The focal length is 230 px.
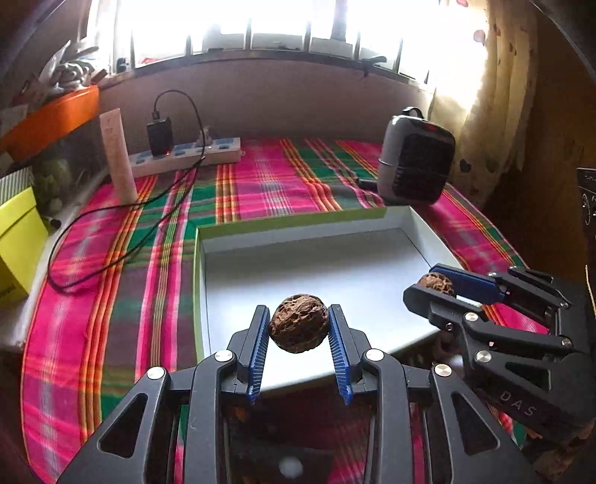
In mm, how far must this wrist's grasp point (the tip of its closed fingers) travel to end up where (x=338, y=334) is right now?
41

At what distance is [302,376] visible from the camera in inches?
5.82

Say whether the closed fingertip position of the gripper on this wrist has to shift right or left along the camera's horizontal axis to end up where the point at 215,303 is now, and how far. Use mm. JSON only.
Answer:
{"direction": "left", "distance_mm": 70}

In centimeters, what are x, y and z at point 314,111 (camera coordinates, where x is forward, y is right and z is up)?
(49.5, 4.2, 35.5)

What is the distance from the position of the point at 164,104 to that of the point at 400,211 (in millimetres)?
528

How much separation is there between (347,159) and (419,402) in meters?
0.449

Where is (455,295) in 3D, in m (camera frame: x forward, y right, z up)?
(0.123, 0.103, -0.027)

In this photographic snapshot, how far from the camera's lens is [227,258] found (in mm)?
217

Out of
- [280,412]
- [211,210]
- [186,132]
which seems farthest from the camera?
[186,132]

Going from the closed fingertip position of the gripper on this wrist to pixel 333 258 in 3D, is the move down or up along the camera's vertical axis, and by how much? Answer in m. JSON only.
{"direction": "up", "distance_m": 0.030}

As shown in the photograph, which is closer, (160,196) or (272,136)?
(160,196)

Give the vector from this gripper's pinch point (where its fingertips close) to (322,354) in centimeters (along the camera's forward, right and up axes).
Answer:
(3.1, 1.9, -4.2)

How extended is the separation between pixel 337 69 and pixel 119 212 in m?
0.565

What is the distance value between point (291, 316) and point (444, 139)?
31.8 cm

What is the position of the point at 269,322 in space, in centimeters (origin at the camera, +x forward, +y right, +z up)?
(11.3, -1.4, -3.5)

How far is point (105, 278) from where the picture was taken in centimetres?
18.3

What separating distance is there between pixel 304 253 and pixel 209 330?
118 millimetres

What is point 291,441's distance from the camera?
0.114 m

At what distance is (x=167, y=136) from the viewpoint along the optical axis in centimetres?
33.6

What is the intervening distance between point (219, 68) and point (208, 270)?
467 mm

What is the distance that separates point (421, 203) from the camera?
0.318 m

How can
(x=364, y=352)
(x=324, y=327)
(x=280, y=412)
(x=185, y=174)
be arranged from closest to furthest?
(x=364, y=352) < (x=324, y=327) < (x=280, y=412) < (x=185, y=174)

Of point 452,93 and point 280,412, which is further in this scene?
point 452,93

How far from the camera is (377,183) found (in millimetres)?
320

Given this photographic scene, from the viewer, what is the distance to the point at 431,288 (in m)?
0.122

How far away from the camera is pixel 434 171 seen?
0.277m

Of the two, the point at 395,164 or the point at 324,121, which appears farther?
the point at 324,121
